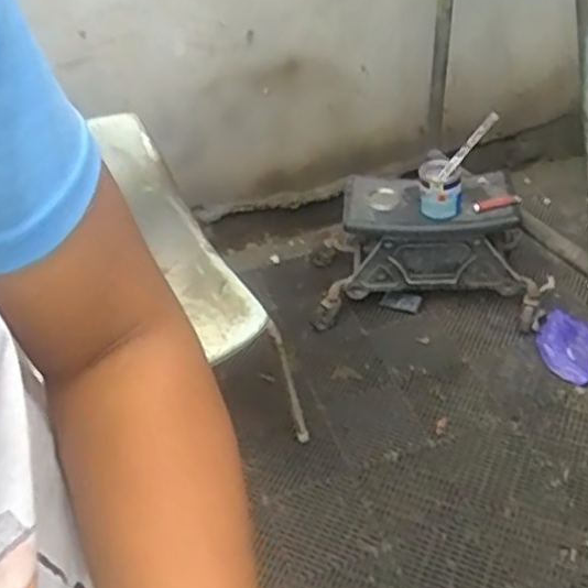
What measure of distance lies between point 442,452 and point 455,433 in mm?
71

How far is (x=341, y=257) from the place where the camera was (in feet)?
6.977

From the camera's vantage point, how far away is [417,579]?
1.438 metres

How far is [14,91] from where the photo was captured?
10.73 inches

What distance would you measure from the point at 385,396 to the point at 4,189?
5.157 ft

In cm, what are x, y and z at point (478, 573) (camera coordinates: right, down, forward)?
(36.5, 55.0, 143.2)

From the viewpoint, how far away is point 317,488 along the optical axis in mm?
1603

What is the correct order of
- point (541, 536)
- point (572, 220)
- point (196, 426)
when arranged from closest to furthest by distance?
1. point (196, 426)
2. point (541, 536)
3. point (572, 220)

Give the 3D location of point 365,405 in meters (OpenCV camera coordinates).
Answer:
(0.176, 0.275, 1.772)

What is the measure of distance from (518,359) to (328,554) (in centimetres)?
72.2

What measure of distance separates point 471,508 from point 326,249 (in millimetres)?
908

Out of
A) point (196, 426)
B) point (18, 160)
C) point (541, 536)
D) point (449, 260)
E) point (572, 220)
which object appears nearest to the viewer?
point (18, 160)

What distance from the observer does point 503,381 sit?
5.847 ft

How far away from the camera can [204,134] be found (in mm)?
2330

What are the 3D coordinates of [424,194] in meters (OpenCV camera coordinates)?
(0.329, -0.251, 1.776)

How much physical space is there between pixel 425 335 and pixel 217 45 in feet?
3.297

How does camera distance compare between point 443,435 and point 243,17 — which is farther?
point 243,17

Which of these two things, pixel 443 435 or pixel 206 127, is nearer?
pixel 443 435

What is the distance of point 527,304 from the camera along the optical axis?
1886 mm

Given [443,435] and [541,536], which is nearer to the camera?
[541,536]

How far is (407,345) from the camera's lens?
6.355 feet

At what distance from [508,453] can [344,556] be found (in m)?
0.450

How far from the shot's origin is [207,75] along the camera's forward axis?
2.216 metres
